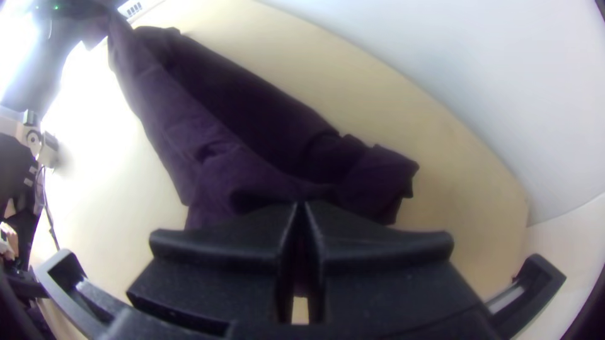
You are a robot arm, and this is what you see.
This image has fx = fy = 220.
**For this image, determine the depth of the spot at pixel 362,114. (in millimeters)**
The distance between the lens and the spot at pixel 362,114 is 329 millimeters.

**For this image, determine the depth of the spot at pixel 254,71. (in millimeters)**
The distance between the lens and the spot at pixel 254,71 is 355 millimeters.

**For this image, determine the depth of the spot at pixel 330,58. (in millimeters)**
The distance between the lens and the spot at pixel 330,58 is 380 millimeters.

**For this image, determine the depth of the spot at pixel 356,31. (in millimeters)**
The distance between the lens and the spot at pixel 356,31 is 476 millimeters.

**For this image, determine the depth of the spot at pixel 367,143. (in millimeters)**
The distance between the lens and the spot at pixel 367,143 is 307 millimeters.

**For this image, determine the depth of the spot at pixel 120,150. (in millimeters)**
The distance between the lens and the spot at pixel 120,150 is 277 millimeters.

